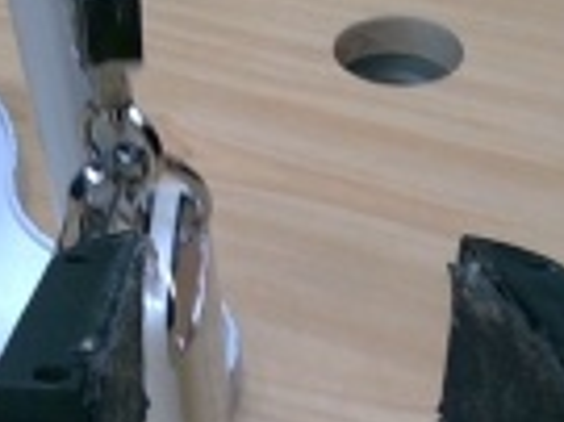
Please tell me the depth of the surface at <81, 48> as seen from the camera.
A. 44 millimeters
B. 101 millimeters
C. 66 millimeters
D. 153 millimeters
D
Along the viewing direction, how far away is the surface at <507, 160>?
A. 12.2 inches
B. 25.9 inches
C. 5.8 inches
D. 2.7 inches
A
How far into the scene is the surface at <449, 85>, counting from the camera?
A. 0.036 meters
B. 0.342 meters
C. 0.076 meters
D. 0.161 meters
B
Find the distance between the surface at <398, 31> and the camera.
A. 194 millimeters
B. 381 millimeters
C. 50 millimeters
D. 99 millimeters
B
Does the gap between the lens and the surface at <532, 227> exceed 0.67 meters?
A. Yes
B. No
B
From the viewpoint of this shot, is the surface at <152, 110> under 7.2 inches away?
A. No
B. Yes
A
